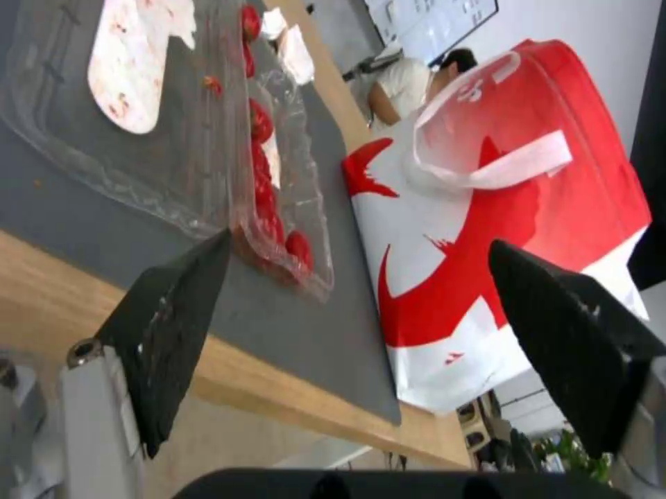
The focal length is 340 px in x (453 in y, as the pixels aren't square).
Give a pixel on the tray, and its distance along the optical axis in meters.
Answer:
(174, 118), 0.206 meters

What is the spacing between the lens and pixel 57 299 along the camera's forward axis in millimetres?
118

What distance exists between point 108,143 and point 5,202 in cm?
5.2

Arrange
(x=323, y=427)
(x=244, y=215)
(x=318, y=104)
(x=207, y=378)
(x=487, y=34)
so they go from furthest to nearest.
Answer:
(x=487, y=34) > (x=318, y=104) > (x=323, y=427) > (x=244, y=215) > (x=207, y=378)

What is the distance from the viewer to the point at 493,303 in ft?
1.10

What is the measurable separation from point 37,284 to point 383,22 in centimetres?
304.6

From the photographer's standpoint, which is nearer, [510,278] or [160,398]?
[160,398]

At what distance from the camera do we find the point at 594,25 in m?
2.69

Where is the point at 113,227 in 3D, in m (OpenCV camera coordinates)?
(-0.096, -0.008, 0.146)

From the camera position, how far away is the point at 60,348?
124mm

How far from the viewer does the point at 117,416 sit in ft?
0.21

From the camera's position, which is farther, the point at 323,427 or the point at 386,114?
the point at 386,114

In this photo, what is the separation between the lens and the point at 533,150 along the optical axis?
30.9 centimetres

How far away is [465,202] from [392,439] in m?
0.20

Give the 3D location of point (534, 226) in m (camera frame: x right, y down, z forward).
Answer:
(0.194, -0.017, 0.322)

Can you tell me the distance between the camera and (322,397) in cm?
24.8

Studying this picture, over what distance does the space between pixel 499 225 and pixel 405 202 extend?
11.5 cm

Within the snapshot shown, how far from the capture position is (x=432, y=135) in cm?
39.4
